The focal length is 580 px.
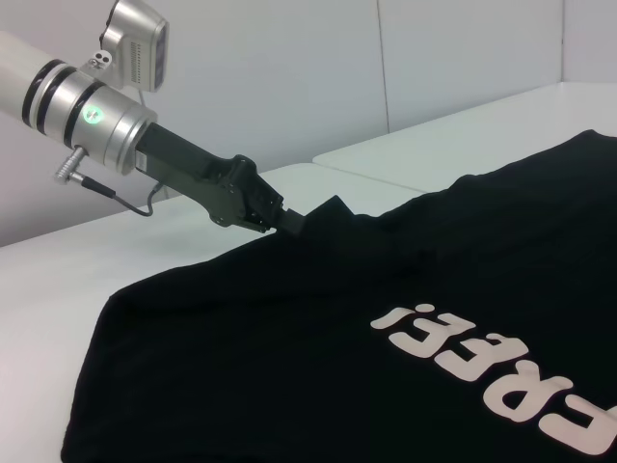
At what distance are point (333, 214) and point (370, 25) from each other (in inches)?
21.15

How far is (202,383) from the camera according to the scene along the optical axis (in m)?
0.372

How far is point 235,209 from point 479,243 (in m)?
0.214

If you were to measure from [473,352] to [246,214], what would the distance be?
0.229 m

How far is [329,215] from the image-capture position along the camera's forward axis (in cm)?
51.2

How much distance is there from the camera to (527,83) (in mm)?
1119

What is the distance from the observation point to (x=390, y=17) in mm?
954

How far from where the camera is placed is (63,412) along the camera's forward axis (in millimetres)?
383

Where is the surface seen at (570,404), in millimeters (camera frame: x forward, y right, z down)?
(304, 132, 88)

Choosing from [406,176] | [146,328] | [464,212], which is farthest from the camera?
[406,176]

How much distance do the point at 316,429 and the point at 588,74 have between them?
1.014 meters

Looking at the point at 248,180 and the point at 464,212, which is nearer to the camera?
the point at 248,180

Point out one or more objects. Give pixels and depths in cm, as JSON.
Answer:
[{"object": "tabletop", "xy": [58, 289], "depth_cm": 56.8}]

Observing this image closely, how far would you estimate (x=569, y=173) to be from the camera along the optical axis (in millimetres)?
652

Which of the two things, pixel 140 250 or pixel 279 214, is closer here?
pixel 279 214

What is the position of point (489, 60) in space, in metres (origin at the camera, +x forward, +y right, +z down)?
(1.064, 0.316, -0.312)

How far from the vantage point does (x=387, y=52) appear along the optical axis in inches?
38.05

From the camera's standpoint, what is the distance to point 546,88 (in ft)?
3.689
